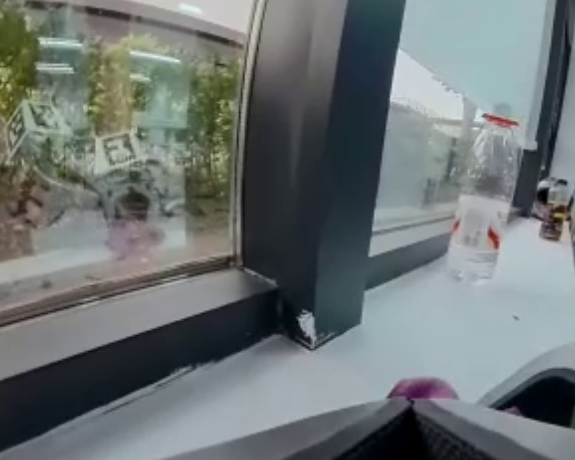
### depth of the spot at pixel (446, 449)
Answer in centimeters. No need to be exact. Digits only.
7

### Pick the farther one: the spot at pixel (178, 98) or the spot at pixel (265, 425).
spot at pixel (178, 98)

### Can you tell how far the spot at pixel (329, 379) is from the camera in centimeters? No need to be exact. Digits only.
23

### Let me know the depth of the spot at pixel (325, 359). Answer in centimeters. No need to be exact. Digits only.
25

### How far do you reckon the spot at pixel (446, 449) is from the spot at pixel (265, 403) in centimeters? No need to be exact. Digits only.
17

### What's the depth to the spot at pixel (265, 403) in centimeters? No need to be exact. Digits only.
21

